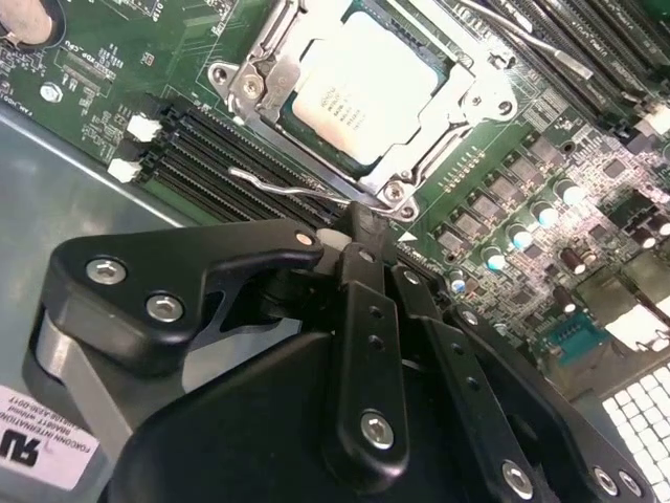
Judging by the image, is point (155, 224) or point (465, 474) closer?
point (465, 474)

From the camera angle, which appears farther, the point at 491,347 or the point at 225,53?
the point at 225,53

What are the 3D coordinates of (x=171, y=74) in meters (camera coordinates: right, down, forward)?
(-0.063, -0.068, 0.161)

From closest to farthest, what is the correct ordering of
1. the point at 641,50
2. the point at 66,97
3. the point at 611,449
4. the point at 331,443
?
1. the point at 331,443
2. the point at 611,449
3. the point at 641,50
4. the point at 66,97

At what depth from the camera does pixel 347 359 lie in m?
0.074

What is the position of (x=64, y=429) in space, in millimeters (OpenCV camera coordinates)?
(-69, 46, 104)

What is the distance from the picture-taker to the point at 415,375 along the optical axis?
90 mm

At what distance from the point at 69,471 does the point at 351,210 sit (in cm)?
11.1

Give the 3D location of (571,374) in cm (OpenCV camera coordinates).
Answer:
(11.9, 6.3, 20.5)

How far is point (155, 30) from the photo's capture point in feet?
0.501

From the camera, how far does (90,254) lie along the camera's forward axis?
7.3 cm

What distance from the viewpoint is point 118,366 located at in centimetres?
6.8

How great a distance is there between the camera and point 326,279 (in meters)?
0.114

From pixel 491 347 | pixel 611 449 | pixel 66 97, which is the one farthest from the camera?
pixel 66 97

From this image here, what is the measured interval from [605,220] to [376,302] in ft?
0.467

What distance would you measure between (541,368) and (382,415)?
0.190 meters

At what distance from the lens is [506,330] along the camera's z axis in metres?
0.216

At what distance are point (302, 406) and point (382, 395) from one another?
14 millimetres

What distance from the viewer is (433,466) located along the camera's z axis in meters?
0.068

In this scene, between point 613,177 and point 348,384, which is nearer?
point 348,384

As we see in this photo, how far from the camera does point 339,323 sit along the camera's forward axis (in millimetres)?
88

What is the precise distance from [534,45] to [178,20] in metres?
0.130

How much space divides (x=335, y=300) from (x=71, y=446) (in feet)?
0.248
